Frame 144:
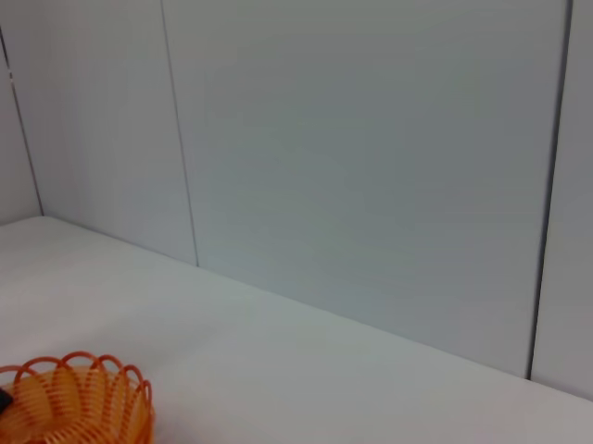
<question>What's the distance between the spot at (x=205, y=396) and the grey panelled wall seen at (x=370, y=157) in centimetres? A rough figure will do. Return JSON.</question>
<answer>{"answer_cm": 24}</answer>
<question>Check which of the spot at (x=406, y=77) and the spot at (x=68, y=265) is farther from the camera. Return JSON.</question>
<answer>{"answer": "spot at (x=68, y=265)"}</answer>
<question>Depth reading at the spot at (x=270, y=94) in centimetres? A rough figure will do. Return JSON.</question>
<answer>{"answer_cm": 54}</answer>
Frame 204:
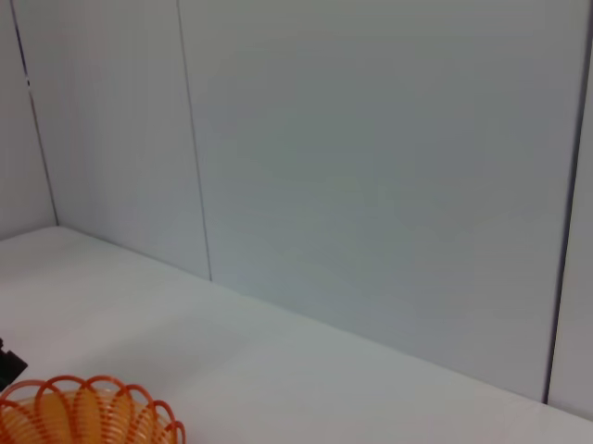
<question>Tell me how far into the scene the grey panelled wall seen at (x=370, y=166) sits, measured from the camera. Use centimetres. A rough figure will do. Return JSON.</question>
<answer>{"answer_cm": 49}</answer>
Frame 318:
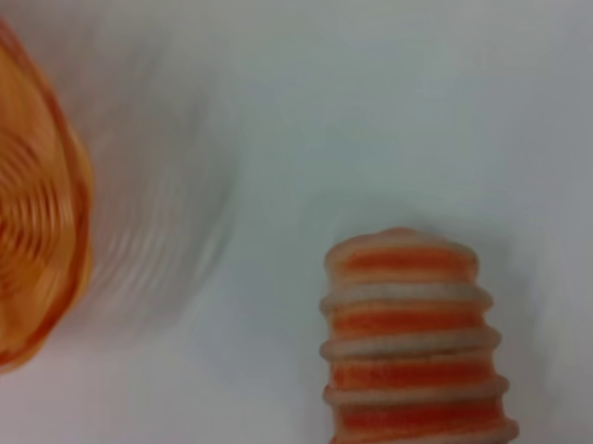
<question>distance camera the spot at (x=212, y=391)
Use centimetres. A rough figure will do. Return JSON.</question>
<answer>{"answer_cm": 22}</answer>
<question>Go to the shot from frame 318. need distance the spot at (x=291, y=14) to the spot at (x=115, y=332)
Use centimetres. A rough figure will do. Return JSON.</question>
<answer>{"answer_cm": 15}</answer>
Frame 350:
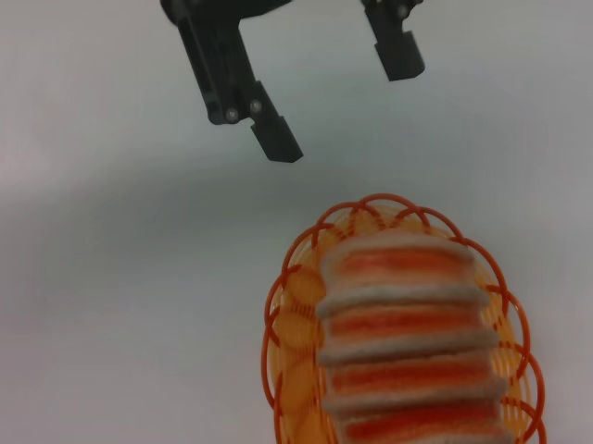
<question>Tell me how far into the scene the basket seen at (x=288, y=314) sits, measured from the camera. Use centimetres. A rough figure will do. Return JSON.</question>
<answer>{"answer_cm": 32}</answer>
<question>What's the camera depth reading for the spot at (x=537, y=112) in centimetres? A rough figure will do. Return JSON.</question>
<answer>{"answer_cm": 38}</answer>
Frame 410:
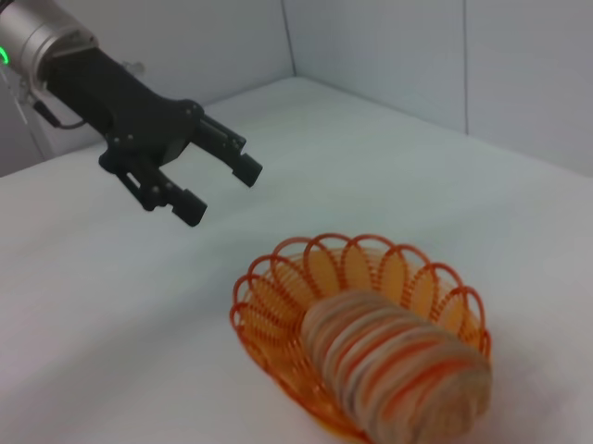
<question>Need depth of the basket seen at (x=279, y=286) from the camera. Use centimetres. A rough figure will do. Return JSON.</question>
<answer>{"answer_cm": 39}</answer>
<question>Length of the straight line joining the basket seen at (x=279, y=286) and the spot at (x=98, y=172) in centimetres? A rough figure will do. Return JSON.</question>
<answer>{"answer_cm": 40}</answer>
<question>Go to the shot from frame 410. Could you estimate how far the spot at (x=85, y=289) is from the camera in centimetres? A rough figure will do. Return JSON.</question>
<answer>{"answer_cm": 48}</answer>
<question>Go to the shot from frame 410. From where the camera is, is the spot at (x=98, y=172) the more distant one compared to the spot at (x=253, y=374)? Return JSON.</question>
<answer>{"answer": true}</answer>
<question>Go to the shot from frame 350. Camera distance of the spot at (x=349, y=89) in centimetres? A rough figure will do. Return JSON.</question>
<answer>{"answer_cm": 38}</answer>
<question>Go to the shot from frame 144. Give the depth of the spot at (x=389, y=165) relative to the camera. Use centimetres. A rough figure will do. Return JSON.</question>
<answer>{"answer_cm": 48}</answer>
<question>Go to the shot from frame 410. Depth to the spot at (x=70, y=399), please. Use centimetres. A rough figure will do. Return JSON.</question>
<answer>{"answer_cm": 37}</answer>
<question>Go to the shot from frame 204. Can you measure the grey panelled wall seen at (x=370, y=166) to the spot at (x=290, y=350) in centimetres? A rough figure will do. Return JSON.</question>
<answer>{"answer_cm": 19}</answer>
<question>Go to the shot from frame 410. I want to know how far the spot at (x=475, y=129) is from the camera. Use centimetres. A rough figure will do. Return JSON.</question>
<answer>{"answer_cm": 58}</answer>
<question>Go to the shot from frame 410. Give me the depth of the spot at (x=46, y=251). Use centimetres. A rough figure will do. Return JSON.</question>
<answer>{"answer_cm": 55}</answer>
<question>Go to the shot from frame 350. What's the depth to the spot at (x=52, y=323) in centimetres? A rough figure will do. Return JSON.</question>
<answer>{"answer_cm": 31}</answer>
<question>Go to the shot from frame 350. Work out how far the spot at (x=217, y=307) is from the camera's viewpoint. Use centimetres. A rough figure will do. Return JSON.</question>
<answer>{"answer_cm": 32}</answer>
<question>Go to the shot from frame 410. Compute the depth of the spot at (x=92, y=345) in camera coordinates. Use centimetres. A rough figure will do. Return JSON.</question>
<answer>{"answer_cm": 42}</answer>
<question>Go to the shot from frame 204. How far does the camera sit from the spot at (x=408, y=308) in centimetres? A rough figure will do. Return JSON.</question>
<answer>{"answer_cm": 51}</answer>
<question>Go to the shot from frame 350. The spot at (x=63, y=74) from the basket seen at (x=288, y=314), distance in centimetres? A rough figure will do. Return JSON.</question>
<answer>{"answer_cm": 22}</answer>
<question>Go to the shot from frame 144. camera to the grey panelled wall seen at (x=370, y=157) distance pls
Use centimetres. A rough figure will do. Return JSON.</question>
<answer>{"answer_cm": 49}</answer>
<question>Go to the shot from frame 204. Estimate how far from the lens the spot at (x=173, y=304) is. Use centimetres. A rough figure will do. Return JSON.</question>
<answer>{"answer_cm": 62}</answer>
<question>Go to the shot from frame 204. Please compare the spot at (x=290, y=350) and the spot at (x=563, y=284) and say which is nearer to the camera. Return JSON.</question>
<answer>{"answer": "spot at (x=563, y=284)"}</answer>
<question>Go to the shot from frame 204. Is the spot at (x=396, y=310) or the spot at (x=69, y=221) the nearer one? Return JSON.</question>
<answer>{"answer": "spot at (x=396, y=310)"}</answer>
